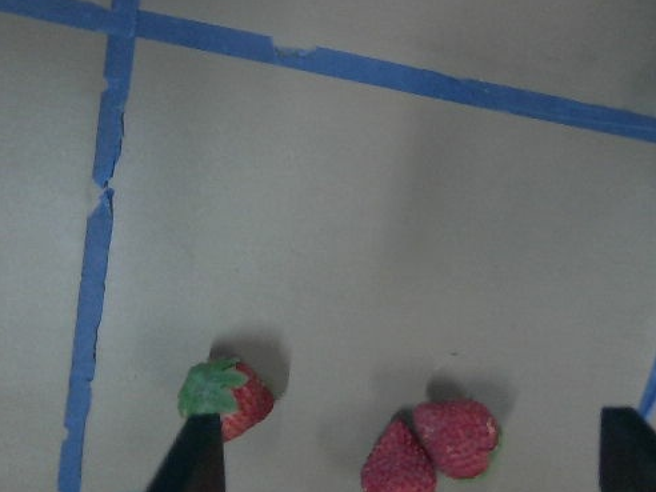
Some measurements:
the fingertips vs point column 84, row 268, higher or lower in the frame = lower
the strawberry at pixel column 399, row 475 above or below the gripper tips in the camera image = below
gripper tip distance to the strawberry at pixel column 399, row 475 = 10.3 cm
